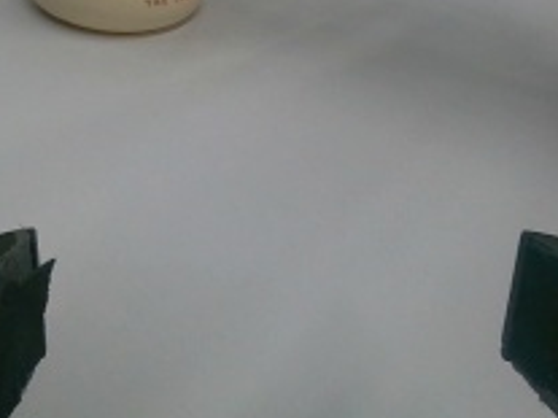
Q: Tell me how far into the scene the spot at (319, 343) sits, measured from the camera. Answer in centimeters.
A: Roughly 19.3cm.
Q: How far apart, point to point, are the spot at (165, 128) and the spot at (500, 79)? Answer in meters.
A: Close to 0.208m.
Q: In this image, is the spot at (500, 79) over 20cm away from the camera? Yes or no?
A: yes
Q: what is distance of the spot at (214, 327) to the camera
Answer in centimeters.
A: It's 18.8cm away.
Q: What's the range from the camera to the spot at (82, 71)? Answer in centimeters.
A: 27.9cm, roughly.
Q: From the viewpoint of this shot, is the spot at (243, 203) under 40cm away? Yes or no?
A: yes
